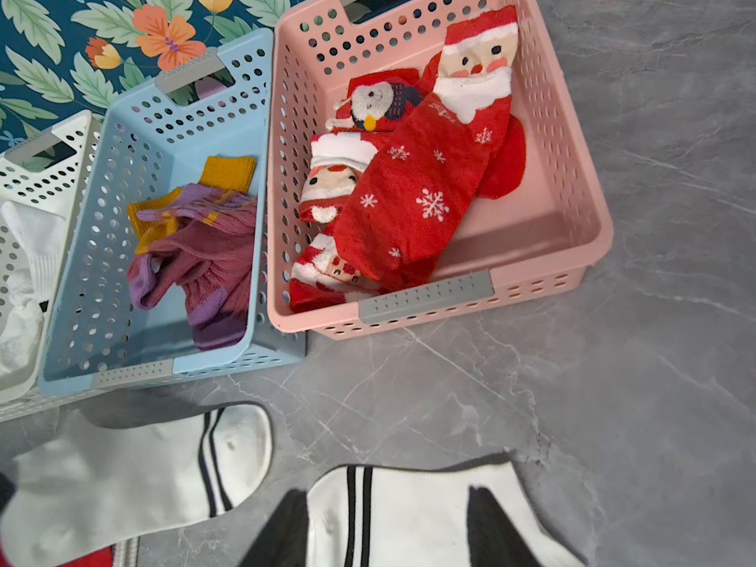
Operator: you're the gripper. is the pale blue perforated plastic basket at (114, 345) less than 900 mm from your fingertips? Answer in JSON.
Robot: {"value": true}
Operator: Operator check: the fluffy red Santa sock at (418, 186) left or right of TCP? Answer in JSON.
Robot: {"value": "right"}
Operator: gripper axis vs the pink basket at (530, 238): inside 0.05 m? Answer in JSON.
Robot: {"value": false}
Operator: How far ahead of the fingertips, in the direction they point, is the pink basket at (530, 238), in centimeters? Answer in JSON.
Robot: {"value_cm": 22.2}
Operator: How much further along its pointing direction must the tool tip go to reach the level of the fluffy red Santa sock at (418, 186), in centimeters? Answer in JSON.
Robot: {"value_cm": 23.0}
